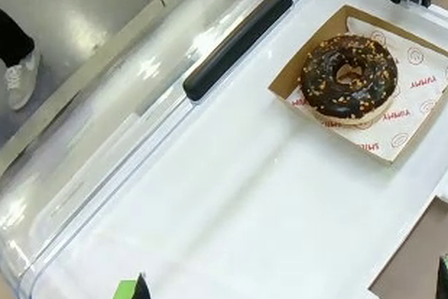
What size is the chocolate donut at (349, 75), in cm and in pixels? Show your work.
True size ≈ 8.9 cm
Edge pixels: (305, 63), (393, 94)
Size in the image = √((393 - 305)² + (94 - 63)²) = 93 px
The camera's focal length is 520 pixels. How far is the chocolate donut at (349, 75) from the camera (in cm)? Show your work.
Depth = focal length × true size / size in the image = 520 × 8.9 / 93 = 49.8 cm
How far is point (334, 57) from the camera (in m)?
0.506
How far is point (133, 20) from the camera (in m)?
2.004
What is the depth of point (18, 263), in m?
0.291
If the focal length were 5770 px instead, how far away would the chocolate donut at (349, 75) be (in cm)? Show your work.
Depth = focal length × true size / size in the image = 5770 × 8.9 / 93 = 552.2 cm
